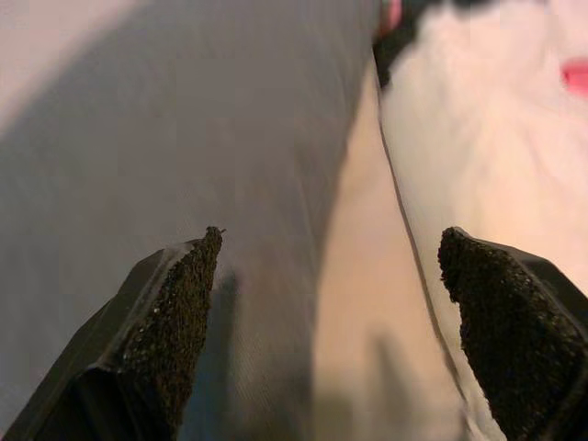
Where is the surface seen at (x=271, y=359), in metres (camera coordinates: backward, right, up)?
(-0.141, -0.008, -0.054)

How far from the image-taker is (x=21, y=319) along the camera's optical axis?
0.14 meters

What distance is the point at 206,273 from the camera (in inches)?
3.92

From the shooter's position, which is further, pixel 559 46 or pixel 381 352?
pixel 559 46

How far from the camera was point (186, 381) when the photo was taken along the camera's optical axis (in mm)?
81

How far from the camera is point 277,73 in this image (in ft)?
0.70

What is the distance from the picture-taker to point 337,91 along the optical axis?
23.9 centimetres

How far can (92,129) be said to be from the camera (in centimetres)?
18.0

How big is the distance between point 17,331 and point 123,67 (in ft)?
0.46

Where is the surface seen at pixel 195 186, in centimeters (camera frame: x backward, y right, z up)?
(-16.8, -4.3, 1.4)

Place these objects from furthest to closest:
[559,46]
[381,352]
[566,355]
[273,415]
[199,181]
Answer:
[559,46] > [381,352] > [199,181] > [273,415] > [566,355]

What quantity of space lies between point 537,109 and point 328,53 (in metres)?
0.15

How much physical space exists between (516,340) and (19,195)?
0.616ft

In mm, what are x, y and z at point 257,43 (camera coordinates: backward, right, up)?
(-220, -20, 103)

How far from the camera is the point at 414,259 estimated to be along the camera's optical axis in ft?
0.80

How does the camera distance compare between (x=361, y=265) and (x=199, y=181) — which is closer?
(x=199, y=181)

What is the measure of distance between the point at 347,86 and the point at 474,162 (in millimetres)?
96

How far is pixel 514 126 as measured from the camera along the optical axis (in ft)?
0.80

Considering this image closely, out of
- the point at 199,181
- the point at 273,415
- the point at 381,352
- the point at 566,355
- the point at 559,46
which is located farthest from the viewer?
the point at 559,46

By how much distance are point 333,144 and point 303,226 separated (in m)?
0.07

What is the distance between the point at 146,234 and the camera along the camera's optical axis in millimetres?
155

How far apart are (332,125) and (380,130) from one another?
10.5 cm

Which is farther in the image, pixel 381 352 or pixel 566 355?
pixel 381 352
